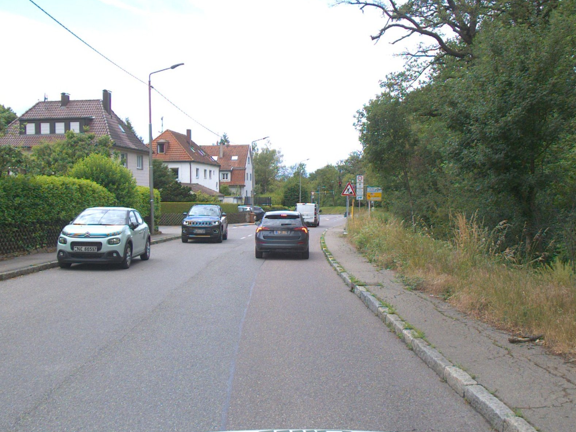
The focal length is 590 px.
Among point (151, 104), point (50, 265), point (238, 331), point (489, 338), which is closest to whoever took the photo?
point (489, 338)

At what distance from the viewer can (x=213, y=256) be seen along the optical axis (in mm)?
19029

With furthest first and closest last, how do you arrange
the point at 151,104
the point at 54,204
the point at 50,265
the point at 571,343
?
the point at 151,104, the point at 54,204, the point at 50,265, the point at 571,343

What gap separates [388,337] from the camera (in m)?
7.56

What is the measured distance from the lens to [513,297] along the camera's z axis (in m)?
7.79

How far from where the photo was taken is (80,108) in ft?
178

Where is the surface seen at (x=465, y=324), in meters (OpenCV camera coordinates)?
(2.32, 1.35, 7.78)

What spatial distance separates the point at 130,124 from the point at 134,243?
188ft

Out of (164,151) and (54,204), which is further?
(164,151)

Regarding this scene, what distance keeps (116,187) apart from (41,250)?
7234mm

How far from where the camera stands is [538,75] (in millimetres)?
15492

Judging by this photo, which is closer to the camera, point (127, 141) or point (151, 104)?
point (151, 104)

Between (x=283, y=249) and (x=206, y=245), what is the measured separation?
789 cm

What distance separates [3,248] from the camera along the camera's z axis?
15303 mm

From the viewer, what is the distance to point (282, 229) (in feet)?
58.1

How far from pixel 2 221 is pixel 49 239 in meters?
3.20

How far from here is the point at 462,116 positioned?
643 inches

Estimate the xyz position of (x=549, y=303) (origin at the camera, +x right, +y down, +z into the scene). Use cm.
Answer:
(310, 99, 710)

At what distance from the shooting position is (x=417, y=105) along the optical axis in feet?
112

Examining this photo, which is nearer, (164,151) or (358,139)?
(358,139)

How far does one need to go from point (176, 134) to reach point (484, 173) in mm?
67350

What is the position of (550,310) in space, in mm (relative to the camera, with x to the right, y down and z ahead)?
(3071, 1057, 6994)

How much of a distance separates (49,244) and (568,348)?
1629 cm
